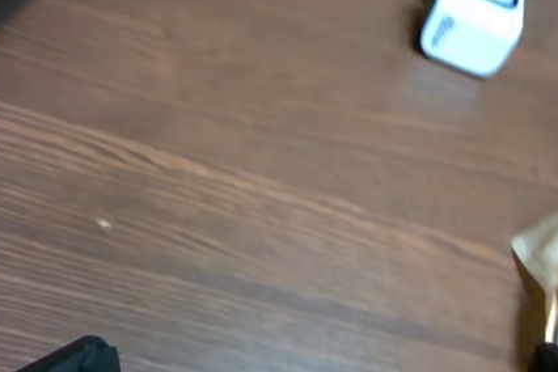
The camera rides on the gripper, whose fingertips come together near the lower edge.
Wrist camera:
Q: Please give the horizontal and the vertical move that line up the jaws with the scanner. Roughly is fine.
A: Right by 15 cm / up by 6 cm.
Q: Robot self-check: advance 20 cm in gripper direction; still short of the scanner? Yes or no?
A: Yes.
